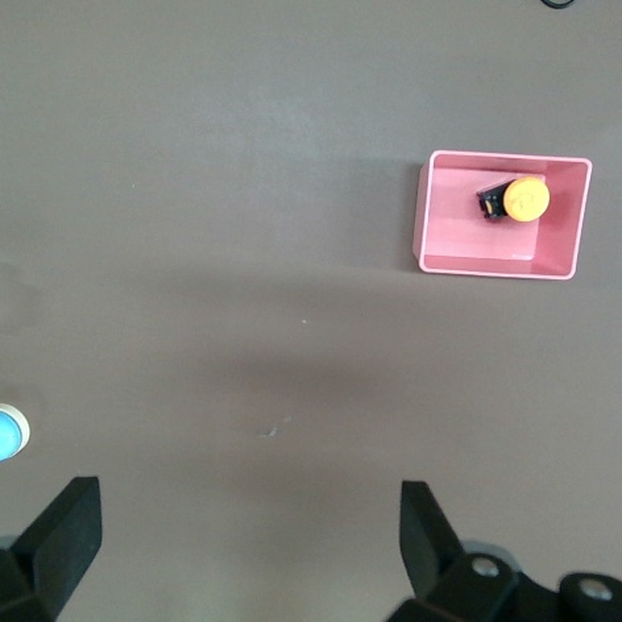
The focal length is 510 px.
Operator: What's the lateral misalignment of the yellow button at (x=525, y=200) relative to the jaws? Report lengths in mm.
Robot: Right by 220 millimeters
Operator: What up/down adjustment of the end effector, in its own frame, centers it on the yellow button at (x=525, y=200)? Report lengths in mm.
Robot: Up by 120 millimeters
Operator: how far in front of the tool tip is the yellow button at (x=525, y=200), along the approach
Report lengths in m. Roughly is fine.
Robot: Approx. 0.29 meters
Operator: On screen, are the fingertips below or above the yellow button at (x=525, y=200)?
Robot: Below
